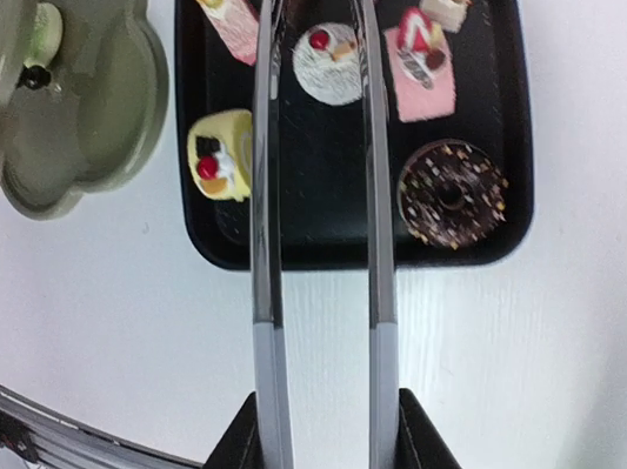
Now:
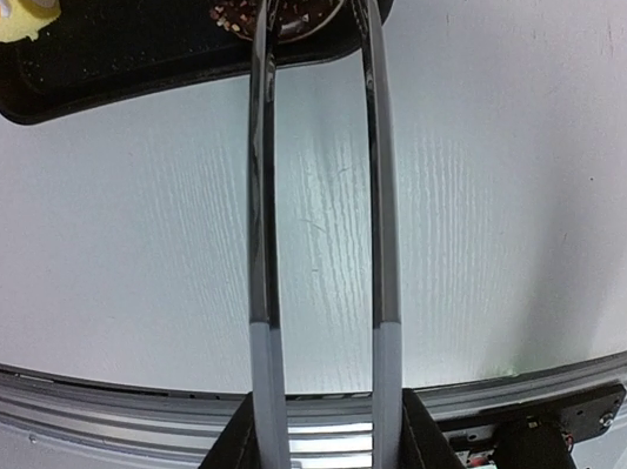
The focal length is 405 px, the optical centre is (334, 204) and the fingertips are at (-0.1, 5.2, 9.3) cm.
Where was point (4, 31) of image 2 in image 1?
[222, 194]
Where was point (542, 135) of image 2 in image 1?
[611, 306]
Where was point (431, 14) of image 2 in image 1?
[549, 229]
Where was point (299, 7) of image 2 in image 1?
[470, 229]
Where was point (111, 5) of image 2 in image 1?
[311, 188]
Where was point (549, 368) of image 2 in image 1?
out of view
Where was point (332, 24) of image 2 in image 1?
[488, 242]
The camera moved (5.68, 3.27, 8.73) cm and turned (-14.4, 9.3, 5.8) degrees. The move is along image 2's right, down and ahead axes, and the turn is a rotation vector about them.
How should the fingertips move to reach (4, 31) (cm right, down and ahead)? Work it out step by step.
Match in image 1: (222, 194)
Lens distortion: too large to triangulate
Depth: about 15.1 cm
Right of the camera: about -17.5 cm
Down from the camera: about -9.2 cm
From the fingertips = (right, down, depth) - fingertips = (-17.5, -9.2, 15.1) - (-0.1, 5.2, 9.3) = (-17.4, -14.4, 5.8) cm
Between the fingers? no
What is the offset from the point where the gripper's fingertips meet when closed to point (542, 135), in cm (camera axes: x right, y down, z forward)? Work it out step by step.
Match in image 1: (611, 306)
Lens distortion: too large to triangulate
Depth: about 20.8 cm
Right of the camera: about 11.9 cm
Down from the camera: about -3.9 cm
From the fingertips = (right, down, depth) - fingertips = (11.9, -3.9, 20.8) - (-0.1, 5.2, 9.3) = (12.0, -9.1, 11.5) cm
Between the fingers? no
